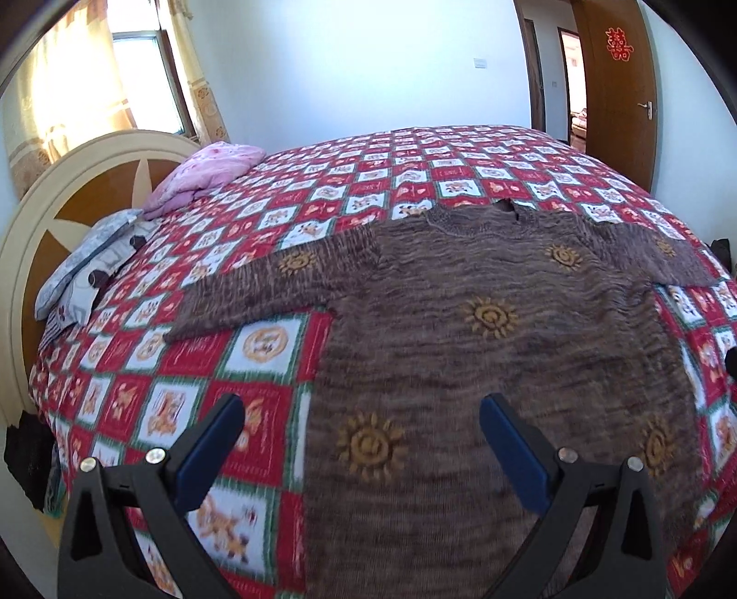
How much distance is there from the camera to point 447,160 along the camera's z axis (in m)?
0.629

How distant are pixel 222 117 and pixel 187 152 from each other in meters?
0.687

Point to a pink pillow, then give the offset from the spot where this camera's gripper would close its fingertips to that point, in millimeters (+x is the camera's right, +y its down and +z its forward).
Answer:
[207,173], offset (-659, -643, 849)

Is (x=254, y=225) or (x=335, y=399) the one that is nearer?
(x=335, y=399)

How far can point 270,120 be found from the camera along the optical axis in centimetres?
183.9

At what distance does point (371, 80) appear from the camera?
5.329ft

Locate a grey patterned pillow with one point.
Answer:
[88, 267]

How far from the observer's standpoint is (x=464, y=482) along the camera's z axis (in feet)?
0.533

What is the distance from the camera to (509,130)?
92.2 cm

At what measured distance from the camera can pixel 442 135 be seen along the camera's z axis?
970 millimetres

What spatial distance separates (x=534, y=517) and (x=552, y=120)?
4688 mm

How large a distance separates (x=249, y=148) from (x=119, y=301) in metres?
1.186

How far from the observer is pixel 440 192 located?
0.485 metres

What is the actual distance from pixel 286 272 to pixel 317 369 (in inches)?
7.05

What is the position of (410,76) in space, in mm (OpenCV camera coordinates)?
(388, -1839, 1576)

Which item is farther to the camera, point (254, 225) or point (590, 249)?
point (254, 225)

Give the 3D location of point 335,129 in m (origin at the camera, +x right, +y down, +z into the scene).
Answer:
(-0.204, -1.490, 1.915)

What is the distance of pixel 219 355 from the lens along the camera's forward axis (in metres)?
0.282

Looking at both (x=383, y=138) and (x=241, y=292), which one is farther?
(x=383, y=138)
